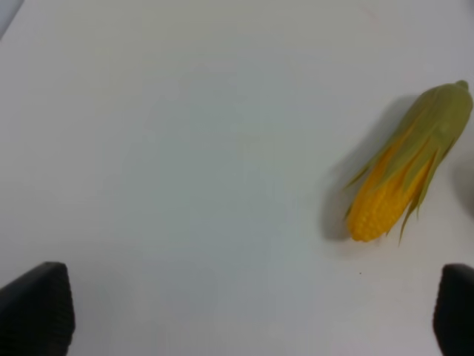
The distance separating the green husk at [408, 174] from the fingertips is 11.4 in.
